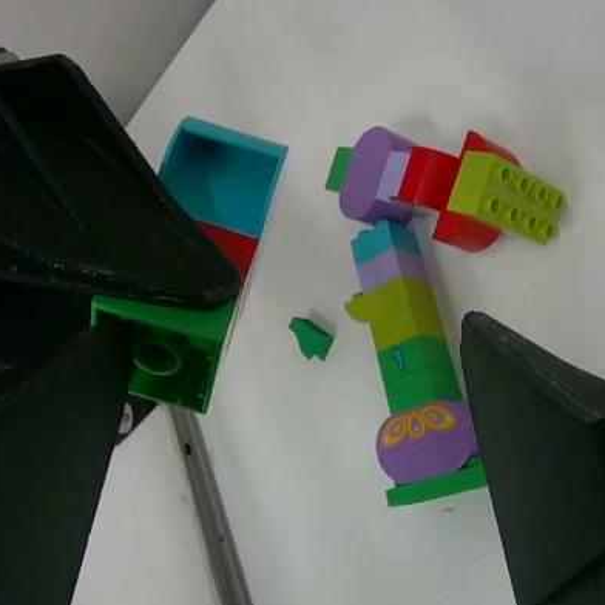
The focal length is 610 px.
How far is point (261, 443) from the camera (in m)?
0.463
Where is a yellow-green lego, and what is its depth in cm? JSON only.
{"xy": [496, 192], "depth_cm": 30.2}
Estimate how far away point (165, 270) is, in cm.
14.2
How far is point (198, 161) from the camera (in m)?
0.178
